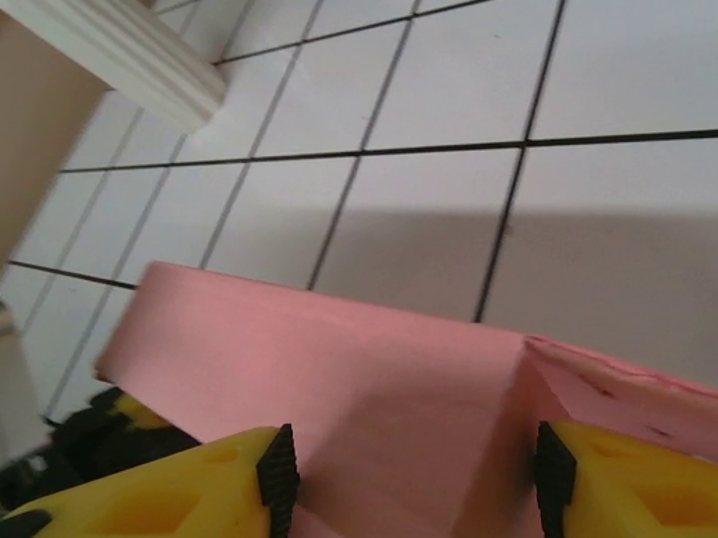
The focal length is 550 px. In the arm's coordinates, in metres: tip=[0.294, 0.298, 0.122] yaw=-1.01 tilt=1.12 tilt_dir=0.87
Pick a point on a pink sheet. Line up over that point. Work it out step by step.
Pink sheet: at (413, 411)
Going straight down, the gripper lands at: (414, 454)
Offset right in the image: about 0.003 m
Offset up in the image: about 0.006 m
Image right, in the arm's axes = (cos(yaw), sin(yaw)) = (cos(-1.01), sin(-1.01)) = (0.532, -0.847)
Image up, in the arm's axes = (-sin(yaw), cos(yaw)) = (0.847, 0.532)
Move = offset right * image right + offset up * image up = 0.003 * (0.532, -0.847) + 0.006 * (0.847, 0.532) = (0.007, 0.001) m
Goal = tip + move = (0.294, 0.298) + (0.007, 0.001) = (0.301, 0.299) m
Length of the move = sqrt(0.007^2 + 0.001^2) = 0.007 m
Lined up before moving (within 0.02 m)? 0.007 < 0.02, so yes
